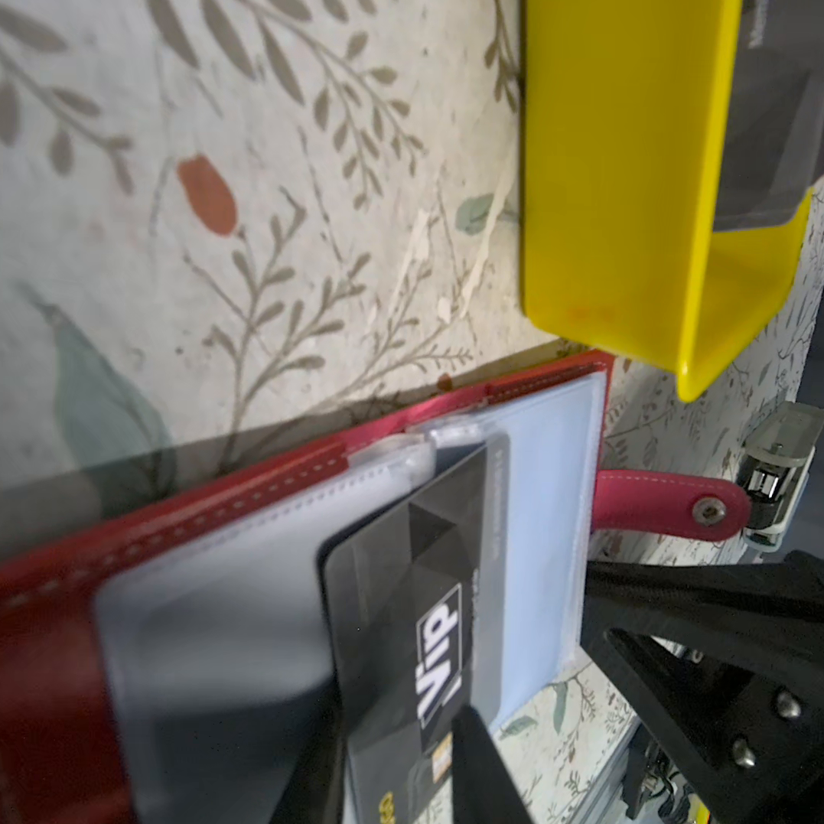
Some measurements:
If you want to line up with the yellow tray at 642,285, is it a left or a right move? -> right
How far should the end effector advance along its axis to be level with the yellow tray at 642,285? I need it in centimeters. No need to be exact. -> 4 centimeters
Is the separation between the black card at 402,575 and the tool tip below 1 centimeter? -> no
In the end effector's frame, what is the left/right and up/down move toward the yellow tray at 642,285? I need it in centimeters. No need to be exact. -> right: 5 centimeters, up: 7 centimeters
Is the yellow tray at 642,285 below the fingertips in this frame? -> no
